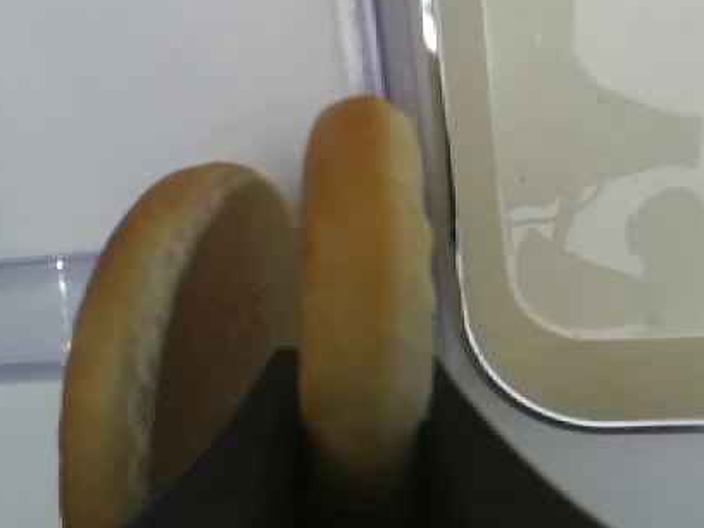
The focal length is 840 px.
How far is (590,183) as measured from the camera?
0.191m

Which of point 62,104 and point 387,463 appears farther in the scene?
point 62,104

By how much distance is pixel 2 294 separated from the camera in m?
0.229

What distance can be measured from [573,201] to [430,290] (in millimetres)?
101

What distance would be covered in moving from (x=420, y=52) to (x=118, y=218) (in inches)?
3.44

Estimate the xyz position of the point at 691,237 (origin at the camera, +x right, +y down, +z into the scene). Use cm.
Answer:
(7.6, -0.6, 19.1)

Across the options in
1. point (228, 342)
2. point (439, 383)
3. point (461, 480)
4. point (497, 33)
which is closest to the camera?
point (461, 480)

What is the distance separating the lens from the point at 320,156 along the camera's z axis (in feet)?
0.375

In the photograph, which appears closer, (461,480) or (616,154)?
(461,480)

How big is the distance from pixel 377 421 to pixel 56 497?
0.185 meters

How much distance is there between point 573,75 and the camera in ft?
0.601

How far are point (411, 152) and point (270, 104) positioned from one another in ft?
0.299

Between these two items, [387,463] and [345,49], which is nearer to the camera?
[387,463]

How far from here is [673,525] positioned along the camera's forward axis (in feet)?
0.718

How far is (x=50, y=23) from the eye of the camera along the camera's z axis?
200 millimetres

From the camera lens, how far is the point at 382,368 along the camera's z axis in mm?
96

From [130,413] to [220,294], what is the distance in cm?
3.2

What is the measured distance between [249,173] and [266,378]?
0.221ft

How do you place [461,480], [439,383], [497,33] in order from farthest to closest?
1. [497,33]
2. [439,383]
3. [461,480]

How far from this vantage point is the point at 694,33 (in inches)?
6.93

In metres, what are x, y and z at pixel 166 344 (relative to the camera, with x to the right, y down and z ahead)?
(-0.029, 0.012, 0.133)

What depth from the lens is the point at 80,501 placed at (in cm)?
12.6

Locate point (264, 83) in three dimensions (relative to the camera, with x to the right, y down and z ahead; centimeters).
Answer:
(-2.0, -4.2, 19.6)
